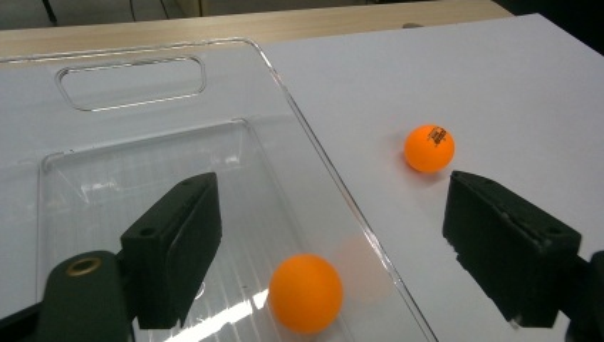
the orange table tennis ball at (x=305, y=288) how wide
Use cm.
4.1cm
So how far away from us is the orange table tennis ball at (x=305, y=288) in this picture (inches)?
6.3in
